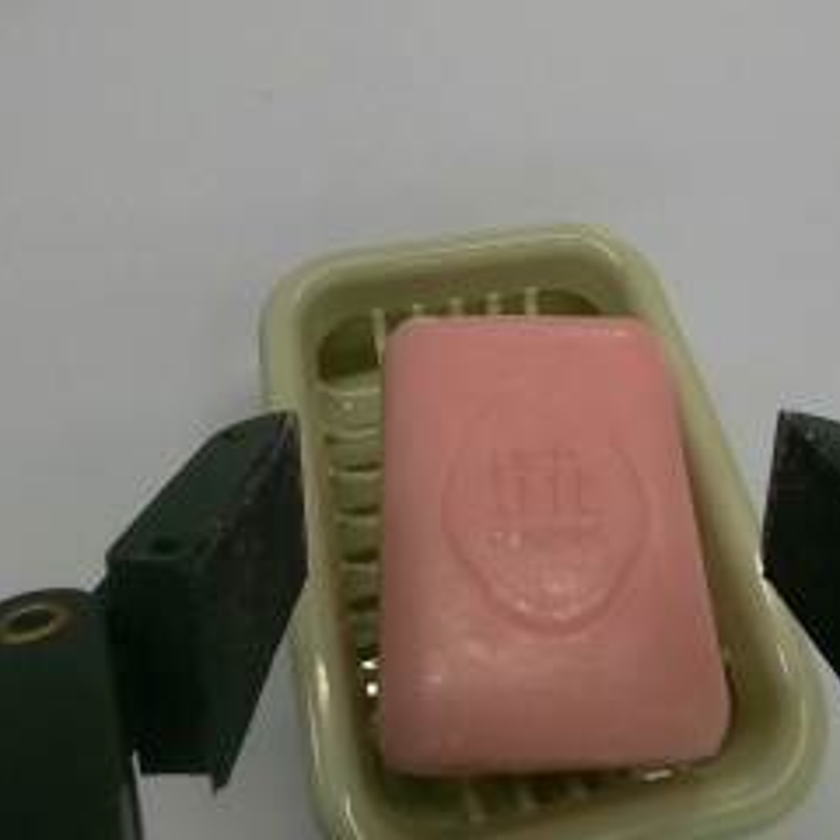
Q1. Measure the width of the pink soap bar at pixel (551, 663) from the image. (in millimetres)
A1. Approximately 51 mm.

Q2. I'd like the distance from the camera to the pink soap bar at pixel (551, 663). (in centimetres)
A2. Approximately 11.3 cm.

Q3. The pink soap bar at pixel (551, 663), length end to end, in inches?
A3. Approximately 3.0 in.

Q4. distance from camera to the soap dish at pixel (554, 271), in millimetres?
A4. Approximately 170 mm.

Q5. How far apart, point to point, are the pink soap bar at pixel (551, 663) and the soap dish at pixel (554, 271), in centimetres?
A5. Approximately 9.0 cm.

